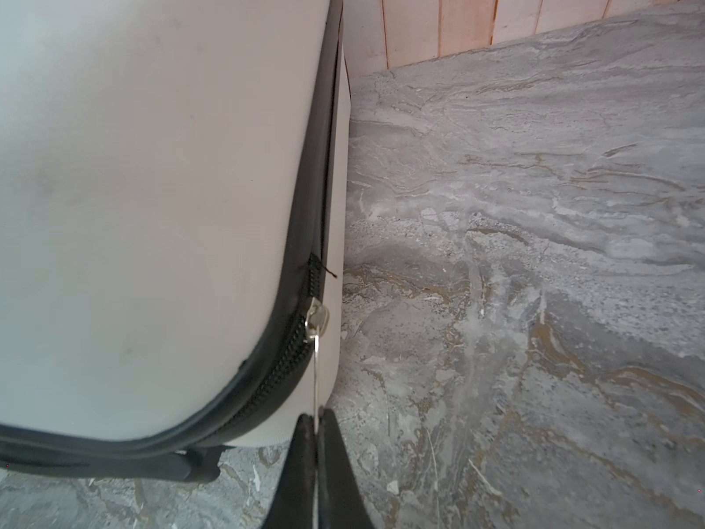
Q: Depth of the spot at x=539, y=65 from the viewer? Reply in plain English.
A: That's 13.8 inches.
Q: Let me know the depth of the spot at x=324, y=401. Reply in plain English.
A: The depth is 7.2 inches.
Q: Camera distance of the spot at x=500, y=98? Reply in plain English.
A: About 13.1 inches from the camera.
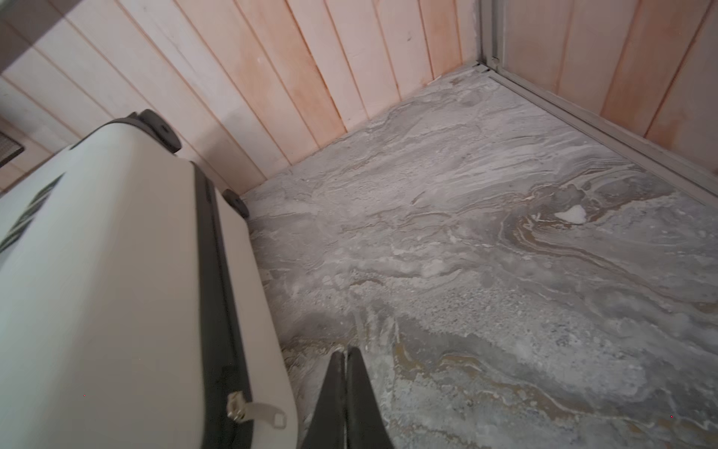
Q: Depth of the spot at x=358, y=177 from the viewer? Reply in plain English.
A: That's 15.3 inches.
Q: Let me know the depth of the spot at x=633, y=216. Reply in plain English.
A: The depth is 8.2 inches.
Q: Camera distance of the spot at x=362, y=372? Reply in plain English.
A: About 3.1 inches from the camera.
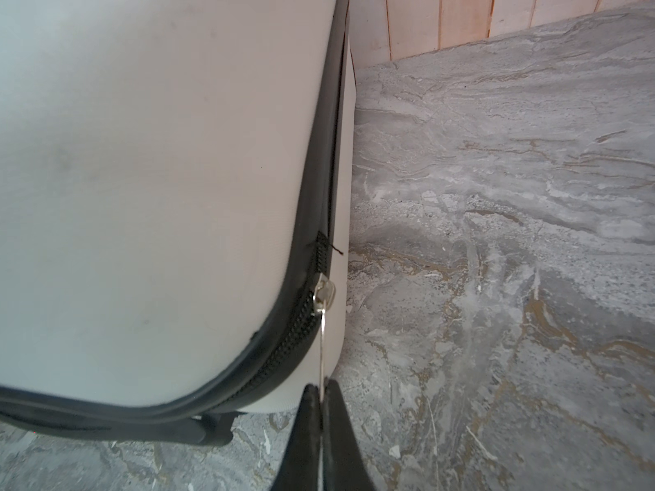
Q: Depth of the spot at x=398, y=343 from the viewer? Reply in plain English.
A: That's 7.5 inches.
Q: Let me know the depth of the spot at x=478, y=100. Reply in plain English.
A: The depth is 12.1 inches.
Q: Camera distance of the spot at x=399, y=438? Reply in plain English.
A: About 6.4 inches from the camera.
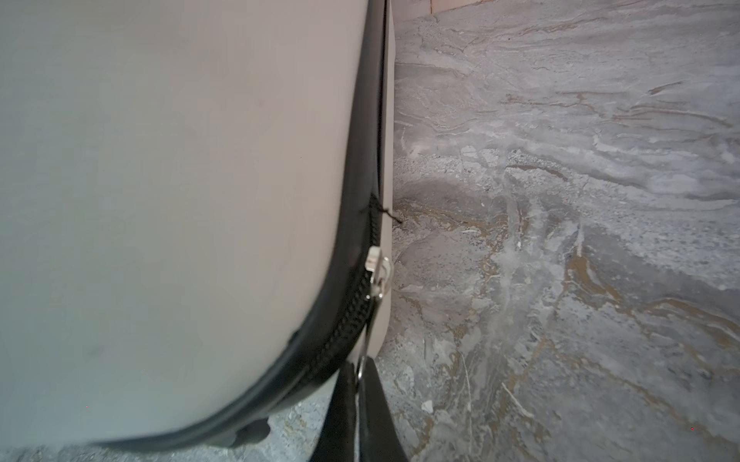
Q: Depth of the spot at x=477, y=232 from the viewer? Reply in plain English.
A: That's 7.3 inches.
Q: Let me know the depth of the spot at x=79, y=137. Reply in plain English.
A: The depth is 1.8 inches.
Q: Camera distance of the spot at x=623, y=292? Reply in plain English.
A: About 5.7 inches from the camera.
